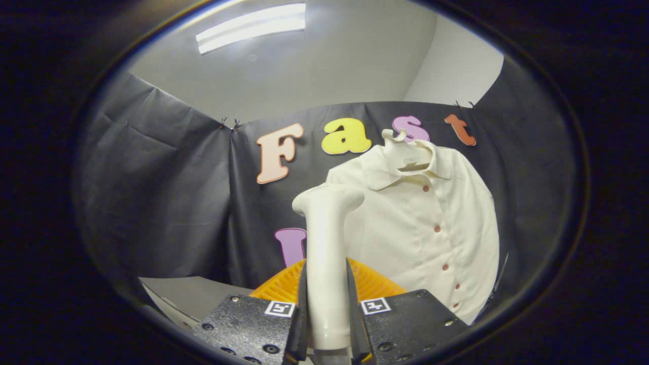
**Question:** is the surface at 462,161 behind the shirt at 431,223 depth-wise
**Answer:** Yes.

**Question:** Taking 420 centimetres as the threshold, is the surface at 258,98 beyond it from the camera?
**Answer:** No.

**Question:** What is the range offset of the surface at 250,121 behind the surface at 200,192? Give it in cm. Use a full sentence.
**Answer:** With the surface at 200,192 set to zero depth, the surface at 250,121 sits at 34.5 centimetres.

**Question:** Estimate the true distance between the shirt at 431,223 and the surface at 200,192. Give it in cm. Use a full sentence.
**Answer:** A string stretched from the shirt at 431,223 to the surface at 200,192 would measure 81.8 centimetres.

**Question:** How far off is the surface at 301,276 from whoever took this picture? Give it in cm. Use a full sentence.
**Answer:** The z-distance from the camera to the surface at 301,276 is 10.4 centimetres.

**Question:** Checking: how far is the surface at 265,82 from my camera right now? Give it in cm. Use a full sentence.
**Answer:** The image puts the surface at 265,82 at a depth of 158.4 centimetres.

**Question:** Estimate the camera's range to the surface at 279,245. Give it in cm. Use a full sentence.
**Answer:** The camera sees the surface at 279,245 at a depth of 63.8 centimetres.

